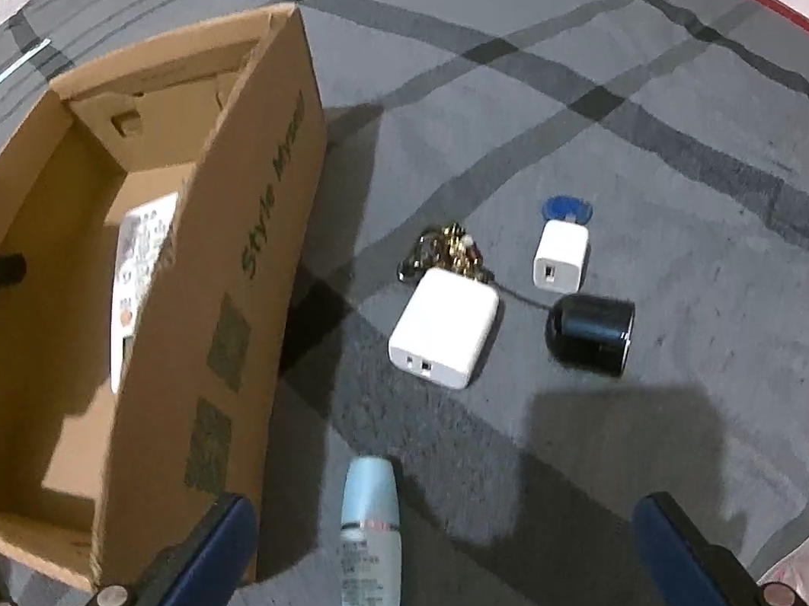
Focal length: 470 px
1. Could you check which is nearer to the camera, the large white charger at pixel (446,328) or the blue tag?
The large white charger.
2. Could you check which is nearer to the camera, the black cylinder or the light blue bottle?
The light blue bottle.
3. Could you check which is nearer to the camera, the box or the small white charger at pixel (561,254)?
The box.
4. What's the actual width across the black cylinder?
41 millimetres.
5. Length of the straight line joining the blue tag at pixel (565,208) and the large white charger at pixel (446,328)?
123 millimetres.
